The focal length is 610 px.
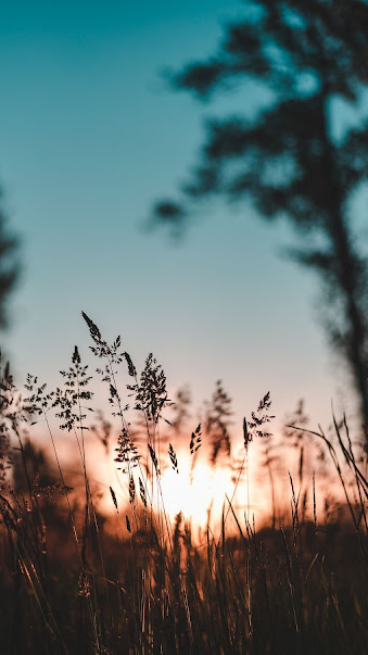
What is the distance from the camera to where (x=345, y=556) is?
9.27 feet

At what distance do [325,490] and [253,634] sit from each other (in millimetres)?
797

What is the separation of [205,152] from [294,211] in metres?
1.59

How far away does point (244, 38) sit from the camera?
9.24 meters

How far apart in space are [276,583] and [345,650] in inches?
10.3

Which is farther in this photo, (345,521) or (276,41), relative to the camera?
(276,41)

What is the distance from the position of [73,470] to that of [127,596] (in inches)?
25.1

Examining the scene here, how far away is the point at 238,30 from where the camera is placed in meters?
9.26

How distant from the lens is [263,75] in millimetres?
9219

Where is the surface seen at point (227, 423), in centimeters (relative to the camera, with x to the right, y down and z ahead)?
(14, 30, 195)

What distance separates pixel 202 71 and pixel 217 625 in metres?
8.84

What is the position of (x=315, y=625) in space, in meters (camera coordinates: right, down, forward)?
(0.33, 0.74, 1.52)

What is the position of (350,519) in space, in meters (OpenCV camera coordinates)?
(0.93, 1.07, 3.42)

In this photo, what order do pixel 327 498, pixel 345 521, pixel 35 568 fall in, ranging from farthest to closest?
pixel 345 521 → pixel 327 498 → pixel 35 568

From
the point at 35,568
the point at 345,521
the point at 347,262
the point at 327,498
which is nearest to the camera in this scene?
the point at 35,568

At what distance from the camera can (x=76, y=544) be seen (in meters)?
1.51

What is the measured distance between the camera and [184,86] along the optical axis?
9.08m

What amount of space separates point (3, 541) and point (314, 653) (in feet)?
3.10

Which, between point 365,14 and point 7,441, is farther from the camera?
point 365,14

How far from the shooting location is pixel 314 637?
154cm

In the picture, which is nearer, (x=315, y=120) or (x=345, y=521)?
(x=345, y=521)

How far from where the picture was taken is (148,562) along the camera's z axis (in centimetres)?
165

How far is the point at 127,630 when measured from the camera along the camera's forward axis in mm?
1422
